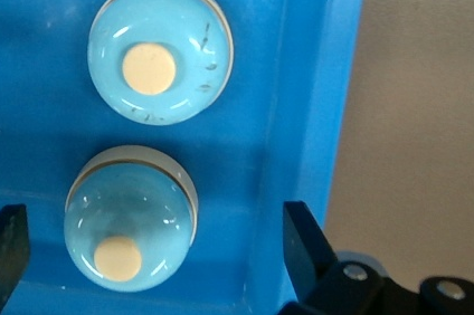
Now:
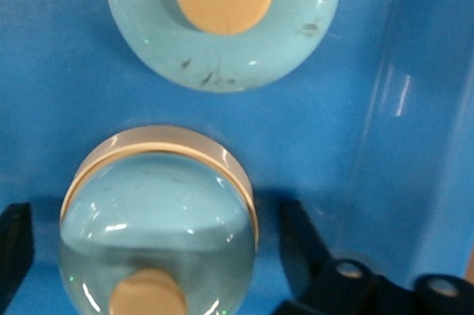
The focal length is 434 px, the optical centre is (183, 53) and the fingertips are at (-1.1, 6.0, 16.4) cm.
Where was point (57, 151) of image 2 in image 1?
[63, 164]
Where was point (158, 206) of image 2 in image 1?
[123, 195]
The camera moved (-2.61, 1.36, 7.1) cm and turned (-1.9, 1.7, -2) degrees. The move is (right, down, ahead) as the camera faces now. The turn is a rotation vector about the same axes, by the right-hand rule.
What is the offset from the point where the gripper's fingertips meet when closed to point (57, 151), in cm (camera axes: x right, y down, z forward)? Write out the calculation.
In image 1: (63, 164)
Lens distortion: small
Corrected for the turn = (63, 164) rotated by (1.9, -1.7, 2) degrees = (46, 145)
Disparity in x = 46 - 57 = -11 px
Pixels from centre = 46 - 183 = -137 px
Depth = (focal length * move right - pixels from centre * move ahead) / disparity = (434 * (-2.61) - (-137) * 7.1) / (-11) = (-1132.74 - (-972.7)) / (-11) = -160.04 / (-11) = 14.5 cm
Right of the camera = (x - centre x) * depth / focal length = (57 - 183) * 14.5 / 434 = -4.2 cm
Down from the camera = (y - centre y) * depth / focal length = (151 - 53) * 14.5 / 434 = 3.3 cm
Offset = (right, down, depth) - fingertips = (-4.2, 3.3, 14.5) - (-1.1, 6.0, 16.4) = (-3.1, -2.7, -1.9) cm
Would the fingertips close on that exact spot? no
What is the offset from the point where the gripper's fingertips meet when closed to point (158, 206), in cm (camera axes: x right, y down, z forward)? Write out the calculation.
In image 1: (123, 195)
Lens distortion: small
Corrected for the turn = (123, 195) rotated by (1.9, -1.7, 2) degrees = (106, 177)
Disparity in x = 106 - 158 = -52 px
Pixels from centre = 106 - 183 = -77 px
Depth = (focal length * move right - pixels from centre * move ahead) / disparity = (434 * (-2.61) - (-77) * 7.1) / (-52) = (-1132.74 - (-546.7)) / (-52) = -586.04 / (-52) = 11.3 cm
Right of the camera = (x - centre x) * depth / focal length = (158 - 183) * 11.3 / 434 = -0.7 cm
Down from the camera = (y - centre y) * depth / focal length = (206 - 53) * 11.3 / 434 = 4.0 cm
Offset = (right, down, depth) - fingertips = (-0.7, 4.0, 11.3) - (-1.1, 6.0, 16.4) = (0.4, -2.0, -5.1) cm
Would the fingertips close on that exact spot? no
